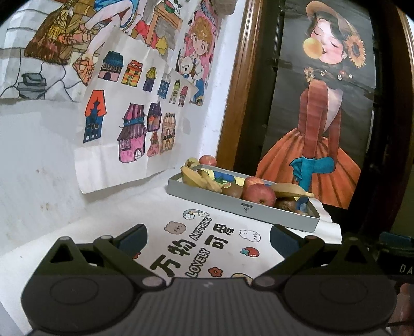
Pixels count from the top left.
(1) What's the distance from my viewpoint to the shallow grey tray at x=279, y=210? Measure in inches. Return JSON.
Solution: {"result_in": 14.5}
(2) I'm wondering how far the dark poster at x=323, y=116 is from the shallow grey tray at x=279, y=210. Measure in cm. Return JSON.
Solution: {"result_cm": 73.3}
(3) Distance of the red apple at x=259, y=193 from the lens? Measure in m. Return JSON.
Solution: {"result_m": 0.388}
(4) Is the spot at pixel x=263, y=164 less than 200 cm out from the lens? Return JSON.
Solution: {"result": true}
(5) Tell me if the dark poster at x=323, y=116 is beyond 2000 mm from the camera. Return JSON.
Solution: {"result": false}
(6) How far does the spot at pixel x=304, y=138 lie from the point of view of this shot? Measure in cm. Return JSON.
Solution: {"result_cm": 86.4}
